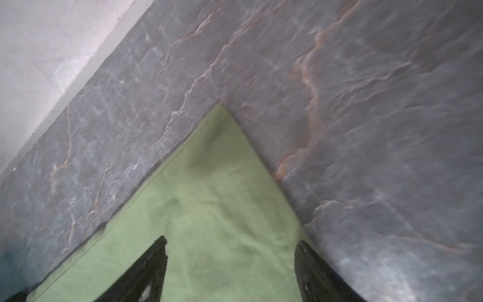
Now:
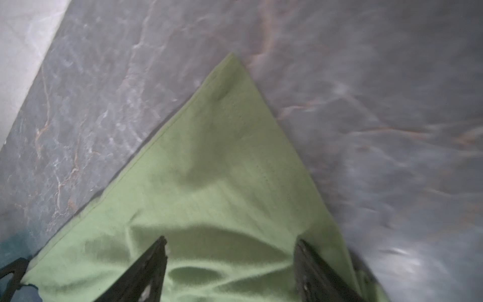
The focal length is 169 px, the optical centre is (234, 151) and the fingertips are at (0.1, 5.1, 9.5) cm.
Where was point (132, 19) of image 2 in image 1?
[173, 88]
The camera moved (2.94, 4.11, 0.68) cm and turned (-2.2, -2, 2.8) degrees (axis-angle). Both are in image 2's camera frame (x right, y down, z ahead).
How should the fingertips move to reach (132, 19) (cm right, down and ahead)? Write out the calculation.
Match in image 1: (173, 88)
Lens distortion: small
Corrected for the turn = (173, 88) rotated by (2.2, 2, -2.8) degrees = (176, 84)
Disparity in y = 84 - 19 = 65 px
Pixels from centre = 84 - 151 = -67 px
Depth = (focal length * move down - pixels from centre * move ahead) / disparity = (169 * 4.11 - (-67) * 0.68) / 65 = (694.59 - (-45.56)) / 65 = 740.15 / 65 = 11.4 cm
Right of the camera: about -6.8 cm
Down from the camera: about -8.3 cm
From the fingertips = (right, down, depth) - fingertips = (-6.8, -8.3, 11.4) - (0.1, 5.1, 9.5) = (-6.9, -13.4, 1.9) cm
Is that point where the fingertips would close? no
